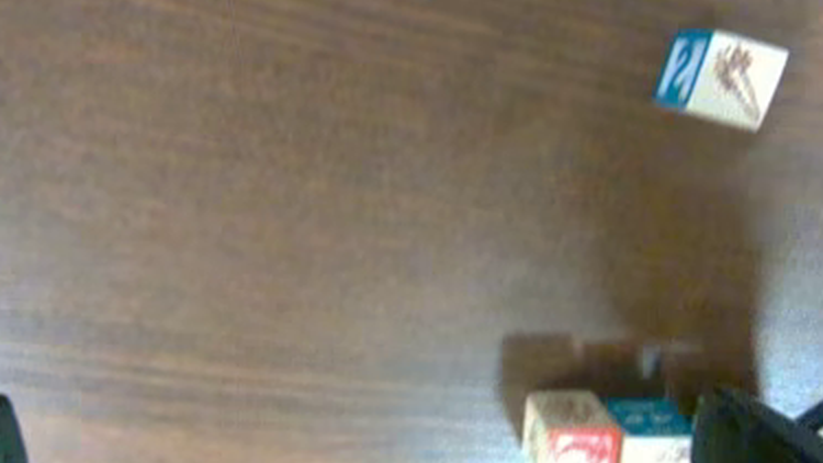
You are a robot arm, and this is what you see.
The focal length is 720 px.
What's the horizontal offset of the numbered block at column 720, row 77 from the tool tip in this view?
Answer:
right: 0.132 meters
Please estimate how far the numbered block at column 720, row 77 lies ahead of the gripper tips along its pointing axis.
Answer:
0.180 meters
